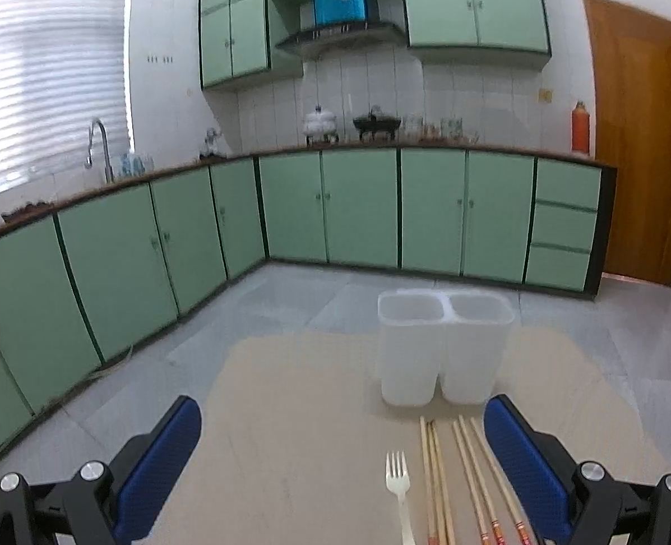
**Question:** I wonder if the surface at (514, 375) is further away from the camera than the surface at (575, 458). (yes/no)
**Answer:** yes

**Question:** Out of the white fork at (403, 509) and the white two-compartment holder at (445, 352), which one is the farther away?
**Answer:** the white two-compartment holder

**Question:** Is the beige table at (286, 498) less than 50cm from the camera? (yes/no)
**Answer:** yes

**Question:** Let me know the depth of the surface at (483, 50).
**Answer:** roughly 147.0cm

**Question:** If I'm looking through this camera, how far away is the surface at (481, 327)?
**Answer:** roughly 32.7cm

**Question:** For my depth test, please say which of the surface at (287, 97) and the surface at (505, 119) is the farther object.
**Answer:** the surface at (287, 97)

**Question:** How far away from the viewer does the surface at (537, 51) sit?
**Answer:** roughly 129.5cm

